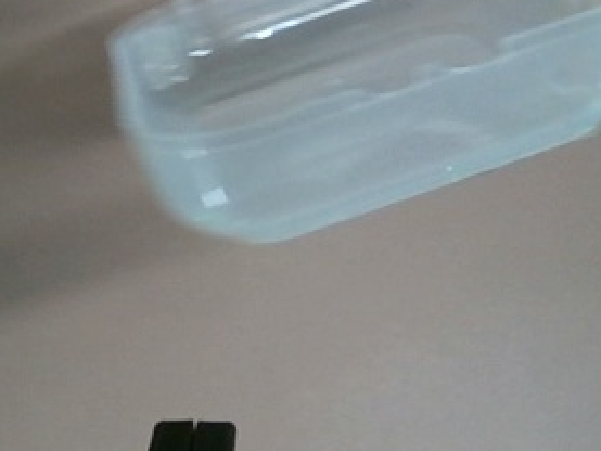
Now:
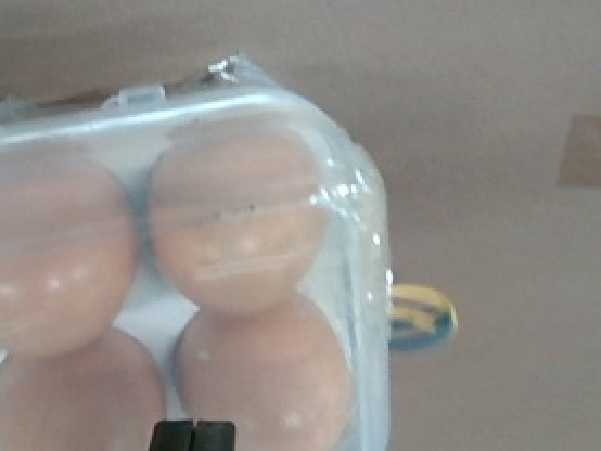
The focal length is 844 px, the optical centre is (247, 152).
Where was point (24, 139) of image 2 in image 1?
out of view
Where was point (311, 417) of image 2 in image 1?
out of view
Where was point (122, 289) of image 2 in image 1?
out of view
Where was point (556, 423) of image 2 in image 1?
out of view
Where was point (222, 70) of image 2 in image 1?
out of view
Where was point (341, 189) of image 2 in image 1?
out of view
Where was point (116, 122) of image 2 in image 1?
out of view
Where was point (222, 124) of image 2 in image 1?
out of view
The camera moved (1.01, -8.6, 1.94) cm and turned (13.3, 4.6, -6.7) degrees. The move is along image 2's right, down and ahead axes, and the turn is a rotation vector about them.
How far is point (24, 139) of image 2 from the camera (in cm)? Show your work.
In image 1: out of view, so can't triangulate
Depth: about 18.6 cm
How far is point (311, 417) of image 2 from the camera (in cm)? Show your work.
In image 1: out of view, so can't triangulate
Depth: about 19.3 cm
